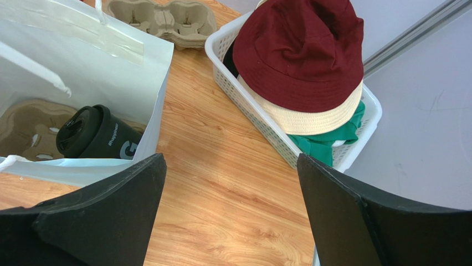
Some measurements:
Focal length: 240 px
Is the maroon hat left or right of the robot hand?
Answer: Right
The white paper bag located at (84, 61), relative to the gripper: left side or right side?
Answer: Left
Sideways distance, fingertips to the white basket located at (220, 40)?
Answer: 2.4 cm to the left
How far must the jaws travel forward to reach the level of the white basket?
Answer: Roughly 33.8 cm
Range to the maroon hat?
Answer: Roughly 37.3 cm
Along the gripper's forward direction, how far do the fingertips have left to the white paper bag?
Answer: Roughly 14.7 cm
